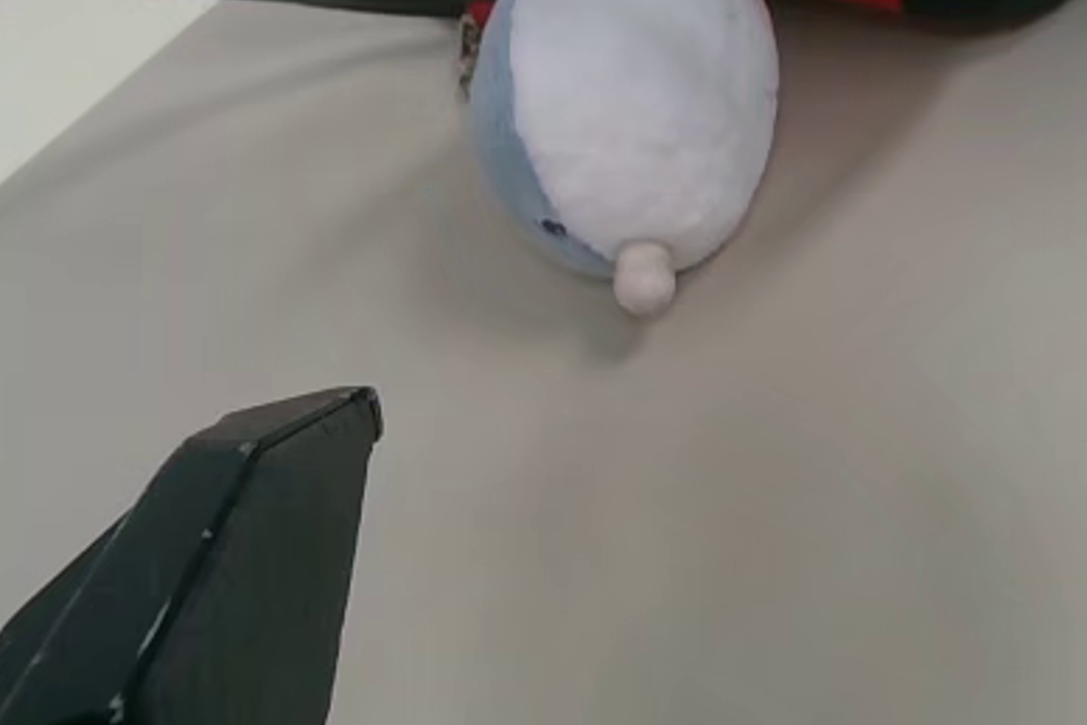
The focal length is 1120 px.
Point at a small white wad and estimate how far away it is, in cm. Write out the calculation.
Pixel: (628, 90)
Edge pixels: (496, 0), (760, 183)
Span in the image = sqrt((760 - 496)^2 + (183 - 0)^2) = 321 px
True span: about 6.9 cm
Depth = focal length * true span / span in the image = 1120 * 6.9 / 321 = 24.1 cm
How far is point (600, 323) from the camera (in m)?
0.26
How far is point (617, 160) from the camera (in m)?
0.23
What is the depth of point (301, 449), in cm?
8.2
